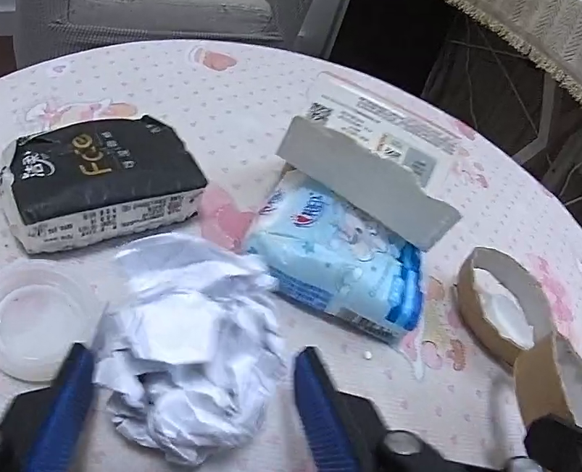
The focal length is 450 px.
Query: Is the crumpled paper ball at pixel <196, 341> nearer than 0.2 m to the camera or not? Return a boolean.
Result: True
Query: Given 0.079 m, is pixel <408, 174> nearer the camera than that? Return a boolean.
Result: False
